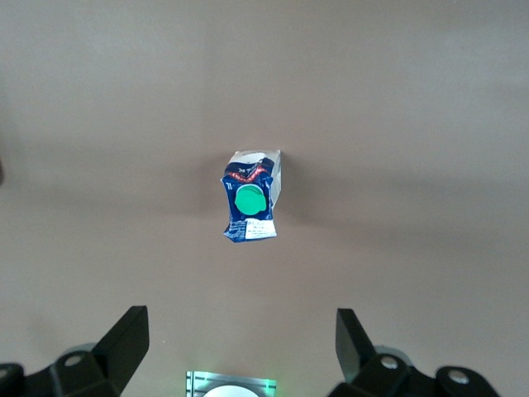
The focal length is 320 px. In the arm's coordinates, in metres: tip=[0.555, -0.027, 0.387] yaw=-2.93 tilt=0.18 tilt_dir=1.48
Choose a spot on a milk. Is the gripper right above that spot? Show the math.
Milk: at (250, 207)
Where the gripper would land: (264, 204)
Error right in the picture ~ -0.015 m
Error up in the picture ~ -0.004 m
Picture right, in the arm's axes = (cos(yaw), sin(yaw)) = (cos(-2.93), sin(-2.93)) = (-0.978, -0.210)
Picture up, in the arm's axes = (-sin(yaw), cos(yaw)) = (0.210, -0.978)
Move = error right * picture right + error up * picture up = -0.015 * (-0.978, -0.210) + (-0.004) * (0.210, -0.978) = (0.014, 0.007) m
Target = tip + move = (0.555, -0.027) + (0.014, 0.007) = (0.569, -0.020) m
Distance to move = sqrt(0.014**2 + 0.007**2) = 0.016 m
Lined up (within 0.02 m)? 0.016 < 0.02, so yes
